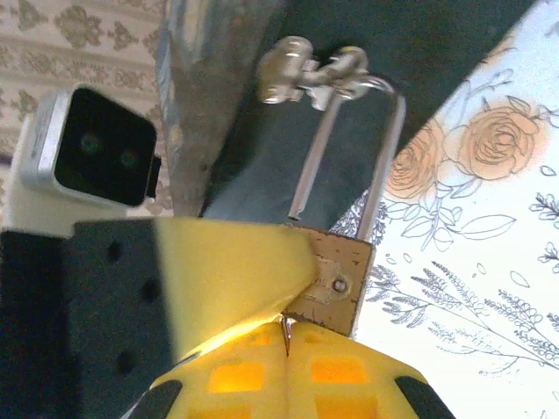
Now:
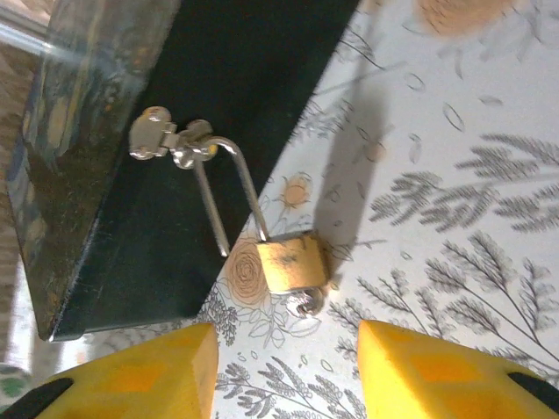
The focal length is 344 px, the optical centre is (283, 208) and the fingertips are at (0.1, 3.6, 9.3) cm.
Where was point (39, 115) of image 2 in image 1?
[178, 2]
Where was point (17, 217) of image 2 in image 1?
[163, 111]
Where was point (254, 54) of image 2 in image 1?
out of view
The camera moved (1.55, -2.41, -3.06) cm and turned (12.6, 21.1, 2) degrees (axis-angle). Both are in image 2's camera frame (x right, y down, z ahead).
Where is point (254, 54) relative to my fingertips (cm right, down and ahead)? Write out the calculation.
Same point in image 1: out of view, so can't triangulate
Depth ≈ 15.1 cm
Right of the camera = (x - centre x) · depth / focal length = (254 - 283) · 15.1 / 344 = -1.3 cm
Down from the camera = (y - centre y) · depth / focal length = (54 - 208) · 15.1 / 344 = -6.8 cm
Offset = (right, down, depth) - fingertips = (-1.3, -6.8, 15.1) - (0.1, 3.6, 9.3) = (-1.4, -10.4, 5.8) cm
Would the fingertips close on that exact spot? no
